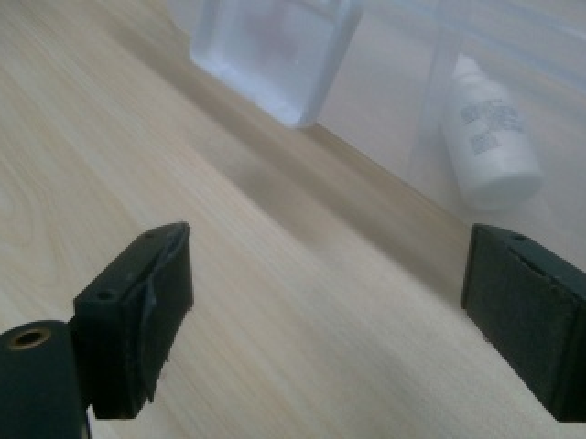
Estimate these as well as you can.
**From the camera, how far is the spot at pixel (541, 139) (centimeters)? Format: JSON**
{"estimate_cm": 20}

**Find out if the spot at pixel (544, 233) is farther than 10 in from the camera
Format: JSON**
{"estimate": false}

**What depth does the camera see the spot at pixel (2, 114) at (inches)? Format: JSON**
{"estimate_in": 10}

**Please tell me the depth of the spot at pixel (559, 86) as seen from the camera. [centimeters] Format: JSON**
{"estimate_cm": 21}

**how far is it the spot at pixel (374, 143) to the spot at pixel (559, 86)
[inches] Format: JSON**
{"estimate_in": 4}

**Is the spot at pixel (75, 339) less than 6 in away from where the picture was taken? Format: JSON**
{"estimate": true}

